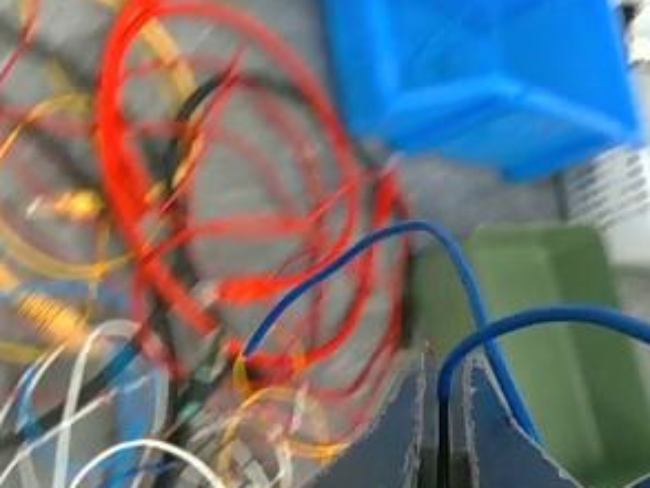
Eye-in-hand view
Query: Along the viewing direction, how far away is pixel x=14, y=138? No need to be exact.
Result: roughly 17in
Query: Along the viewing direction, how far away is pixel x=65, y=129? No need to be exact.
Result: roughly 17in
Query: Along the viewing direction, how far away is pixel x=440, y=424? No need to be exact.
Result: roughly 4in
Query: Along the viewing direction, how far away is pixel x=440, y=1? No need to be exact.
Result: roughly 27in
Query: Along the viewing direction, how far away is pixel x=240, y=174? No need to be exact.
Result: roughly 20in
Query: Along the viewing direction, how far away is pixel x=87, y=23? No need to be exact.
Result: roughly 18in
